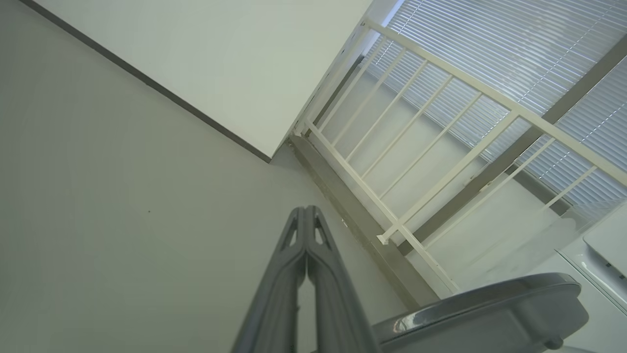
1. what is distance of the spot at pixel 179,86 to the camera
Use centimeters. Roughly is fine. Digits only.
111
